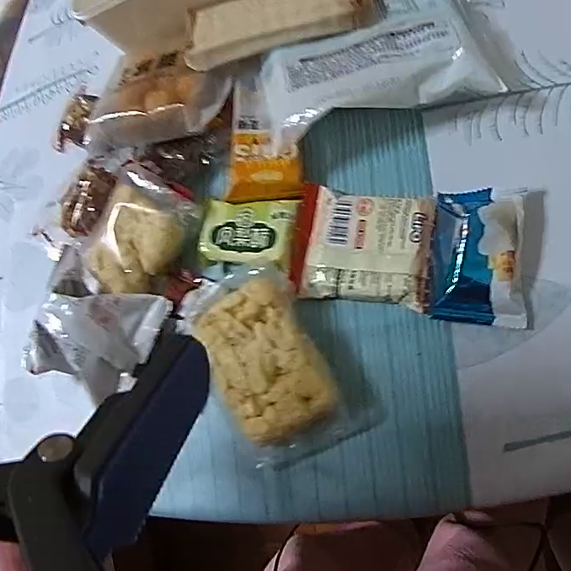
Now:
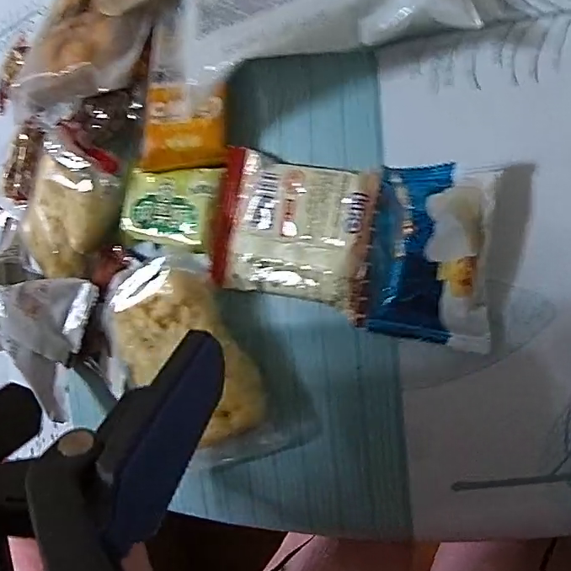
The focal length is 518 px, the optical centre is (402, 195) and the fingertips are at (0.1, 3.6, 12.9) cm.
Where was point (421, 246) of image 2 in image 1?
[474, 243]
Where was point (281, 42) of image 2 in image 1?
[362, 97]
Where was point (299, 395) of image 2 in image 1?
[366, 382]
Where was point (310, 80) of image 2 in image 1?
[368, 133]
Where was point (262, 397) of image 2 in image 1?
[335, 385]
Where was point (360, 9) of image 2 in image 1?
[420, 77]
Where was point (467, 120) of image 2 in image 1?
[494, 160]
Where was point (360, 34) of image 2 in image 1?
[419, 96]
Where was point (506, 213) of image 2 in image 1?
[530, 224]
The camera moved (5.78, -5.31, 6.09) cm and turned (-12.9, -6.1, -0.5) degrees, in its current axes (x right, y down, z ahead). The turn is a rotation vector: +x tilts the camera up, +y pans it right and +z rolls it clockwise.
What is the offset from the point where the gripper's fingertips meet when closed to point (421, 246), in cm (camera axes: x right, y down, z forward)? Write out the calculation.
Match in image 1: (474, 243)
Lens distortion: small
Corrected for the turn = (474, 243) rotated by (12.9, 6.1, 0.5) degrees = (532, 126)
Disparity in y = 126 - 246 = -120 px
Pixels from centre = 126 - 195 = -69 px
Depth = (focal length * move down - pixels from centre * move ahead) / disparity = (518 * (-5.31) - (-69) * 6.09) / (-120) = (-2750.58 - (-420.21)) / (-120) = -2330.37 / (-120) = 19.4 cm
Right of the camera = (x - centre x) * depth / focal length = (421 - 402) * 19.4 / 518 = 0.7 cm
Down from the camera = (y - centre y) * depth / focal length = (246 - 195) * 19.4 / 518 = 1.9 cm
From the fingertips = (right, down, depth) - fingertips = (0.7, 1.9, 19.4) - (0.1, 3.6, 12.9) = (0.6, -1.7, 6.5) cm
Would the fingertips close on that exact spot? no
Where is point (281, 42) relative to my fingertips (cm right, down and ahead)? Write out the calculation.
Match in image 1: (362, 97)
Lens distortion: small
Corrected for the turn = (362, 97) rotated by (12.9, 6.1, 0.5) degrees = (418, -31)
Disparity in x = 418 - 281 = 137 px
Pixels from centre = 418 - 402 = 16 px
Depth = (focal length * move right - pixels from centre * move ahead) / disparity = (518 * 5.78 - 16 * 6.09) / 137 = (2994.04 - 97.44) / 137 = 2896.6 / 137 = 21.1 cm
Right of the camera ~ -5.2 cm
Down from the camera ~ -6.5 cm
From the fingertips = (right, down, depth) - fingertips = (-5.2, -6.5, 21.1) - (0.1, 3.6, 12.9) = (-5.3, -10.1, 8.2) cm
Would the fingertips close on that exact spot? no
